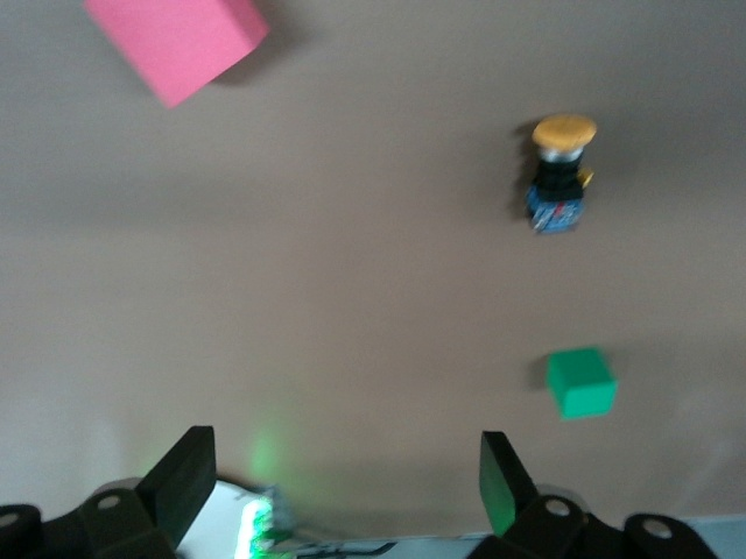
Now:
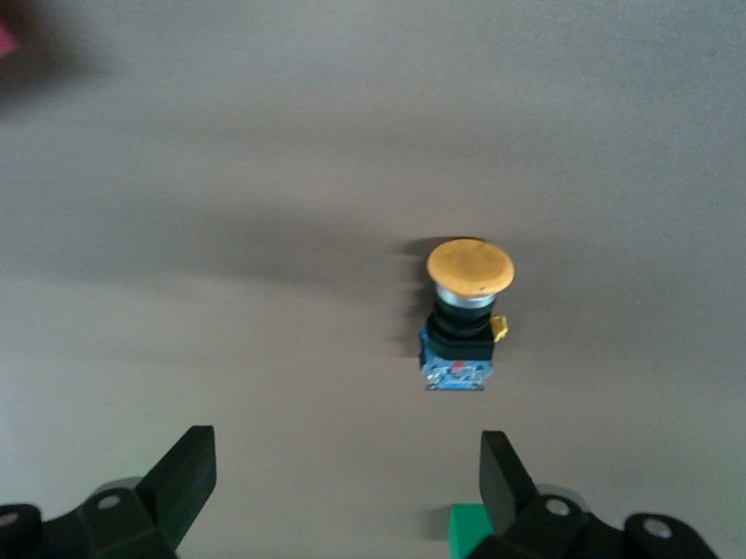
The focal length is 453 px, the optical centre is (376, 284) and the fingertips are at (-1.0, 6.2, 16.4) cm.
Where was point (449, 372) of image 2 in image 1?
[552, 217]
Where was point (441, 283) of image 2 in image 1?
[545, 144]
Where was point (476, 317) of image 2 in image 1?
[571, 167]
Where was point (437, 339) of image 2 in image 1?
[542, 191]
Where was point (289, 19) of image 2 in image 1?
out of view
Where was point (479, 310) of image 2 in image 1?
[572, 162]
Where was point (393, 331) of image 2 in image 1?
[506, 199]
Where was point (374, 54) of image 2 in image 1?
out of view
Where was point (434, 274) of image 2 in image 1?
[540, 138]
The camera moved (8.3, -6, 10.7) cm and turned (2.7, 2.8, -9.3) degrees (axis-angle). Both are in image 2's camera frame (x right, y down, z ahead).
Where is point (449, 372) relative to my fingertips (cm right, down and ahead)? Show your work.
Match in image 1: (552, 217)
Lens distortion: small
Corrected for the turn = (552, 217) rotated by (-2.7, -2.8, 9.3) degrees = (533, 266)
Disparity in y = 266 - 372 = -106 px
Pixels from centre = 266 - 284 = -18 px
Depth = (focal length · move down - pixels from centre · move ahead) / disparity = (453 · (-6) - (-18) · 10.7) / (-106) = (-2718 - (-192.6)) / (-106) = -2525.4 / (-106) = 23.8 cm
Right of the camera = (x - centre x) · depth / focal length = (449 - 376) · 23.8 / 453 = 3.8 cm
Down from the camera = (y - centre y) · depth / focal length = (372 - 284) · 23.8 / 453 = 4.6 cm
Offset = (right, down, depth) - fingertips = (3.8, 4.6, 23.8) - (-1.0, 6.2, 16.4) = (4.8, -1.6, 7.4) cm
Between the fingers? no
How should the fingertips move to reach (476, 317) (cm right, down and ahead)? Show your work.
Match in image 1: (571, 167)
Lens distortion: small
Corrected for the turn = (571, 167) rotated by (-2.7, -2.8, 9.3) degrees = (558, 222)
Disparity in y = 222 - 317 = -95 px
Pixels from centre = 222 - 284 = -62 px
Depth = (focal length · move down - pixels from centre · move ahead) / disparity = (453 · (-6) - (-62) · 10.7) / (-95) = (-2718 - (-663.4)) / (-95) = -2054.6 / (-95) = 21.6 cm
Right of the camera = (x - centre x) · depth / focal length = (476 - 376) · 21.6 / 453 = 4.8 cm
Down from the camera = (y - centre y) · depth / focal length = (317 - 284) · 21.6 / 453 = 1.6 cm
Offset = (right, down, depth) - fingertips = (4.8, 1.6, 21.6) - (-1.0, 6.2, 16.4) = (5.8, -4.6, 5.2) cm
Between the fingers? no
